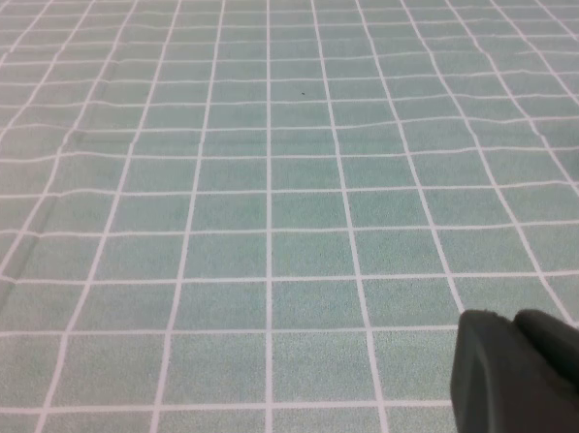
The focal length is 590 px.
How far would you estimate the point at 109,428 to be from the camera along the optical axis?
9.94 inches

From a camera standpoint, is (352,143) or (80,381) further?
(352,143)

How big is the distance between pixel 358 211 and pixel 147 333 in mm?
148

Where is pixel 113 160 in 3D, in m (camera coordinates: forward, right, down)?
(0.411, -0.122, -0.039)

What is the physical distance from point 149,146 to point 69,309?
0.16 m

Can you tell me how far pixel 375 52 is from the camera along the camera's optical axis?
54.4cm

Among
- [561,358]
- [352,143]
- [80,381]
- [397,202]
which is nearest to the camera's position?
[561,358]

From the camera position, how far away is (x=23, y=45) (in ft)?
1.86

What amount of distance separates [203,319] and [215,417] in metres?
0.06

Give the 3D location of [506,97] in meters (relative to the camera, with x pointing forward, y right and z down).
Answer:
(0.478, 0.172, -0.095)

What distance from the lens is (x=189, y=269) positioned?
0.33 metres

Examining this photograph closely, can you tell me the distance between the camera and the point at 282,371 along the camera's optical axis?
0.28 metres

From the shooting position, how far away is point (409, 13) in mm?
619

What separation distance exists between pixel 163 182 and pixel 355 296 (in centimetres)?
15.6

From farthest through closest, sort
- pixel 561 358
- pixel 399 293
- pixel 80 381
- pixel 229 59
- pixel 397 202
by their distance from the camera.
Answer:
1. pixel 229 59
2. pixel 397 202
3. pixel 399 293
4. pixel 80 381
5. pixel 561 358

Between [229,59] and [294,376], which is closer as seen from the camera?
[294,376]

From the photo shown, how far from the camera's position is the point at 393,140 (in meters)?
0.43

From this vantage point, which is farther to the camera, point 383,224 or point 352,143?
point 352,143

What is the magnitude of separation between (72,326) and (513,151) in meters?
0.31

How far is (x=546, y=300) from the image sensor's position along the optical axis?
0.31 metres

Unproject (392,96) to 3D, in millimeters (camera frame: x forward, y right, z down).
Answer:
(479, 82, -97)

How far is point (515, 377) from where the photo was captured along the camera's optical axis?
0.08 m

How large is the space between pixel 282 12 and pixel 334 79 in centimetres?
16.5
